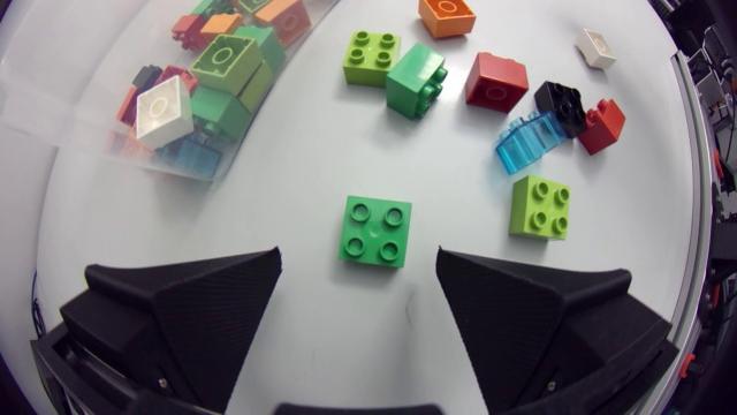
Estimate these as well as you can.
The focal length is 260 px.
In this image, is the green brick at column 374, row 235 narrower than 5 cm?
Yes
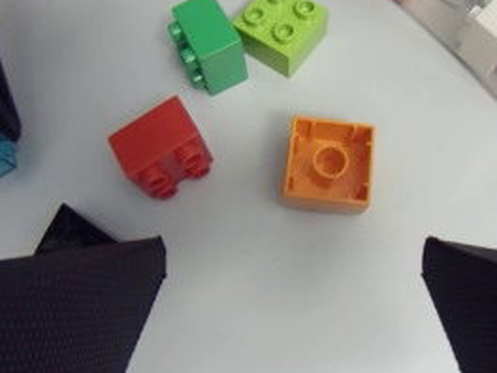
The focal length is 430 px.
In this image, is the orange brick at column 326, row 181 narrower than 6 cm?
Yes
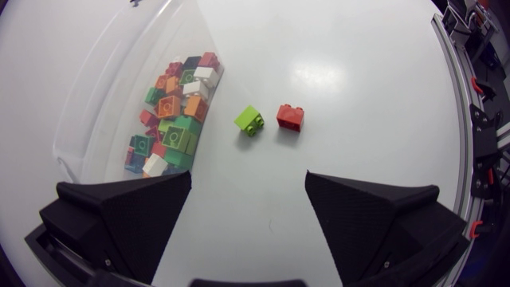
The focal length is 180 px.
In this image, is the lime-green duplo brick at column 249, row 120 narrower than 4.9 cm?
Yes
